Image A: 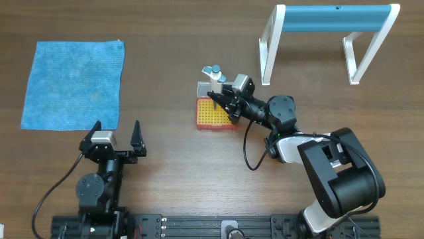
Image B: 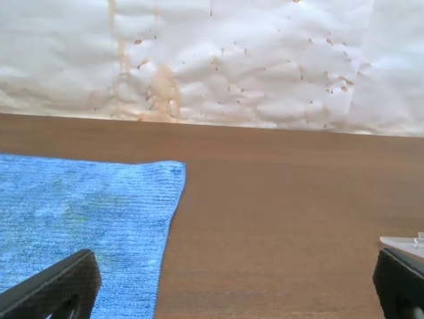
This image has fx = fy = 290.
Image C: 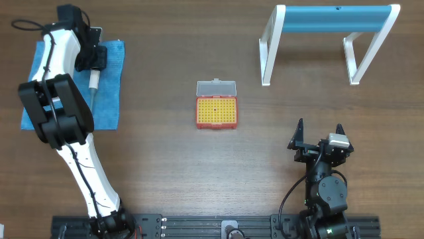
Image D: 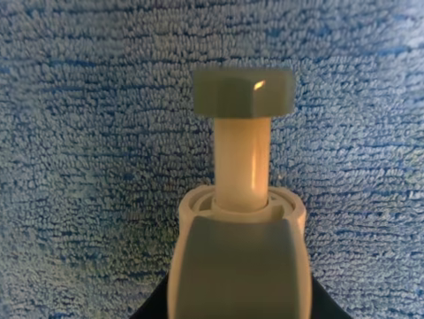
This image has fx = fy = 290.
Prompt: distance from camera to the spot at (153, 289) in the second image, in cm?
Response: About 27.1 centimetres from the camera.

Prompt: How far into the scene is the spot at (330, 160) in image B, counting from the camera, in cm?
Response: Approximately 50.6 centimetres.

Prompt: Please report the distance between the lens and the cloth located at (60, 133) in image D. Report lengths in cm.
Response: 9.4 centimetres, roughly.

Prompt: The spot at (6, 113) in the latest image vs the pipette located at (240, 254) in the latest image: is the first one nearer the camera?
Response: No

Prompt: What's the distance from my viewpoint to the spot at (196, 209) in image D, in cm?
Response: It's 7.9 centimetres away.

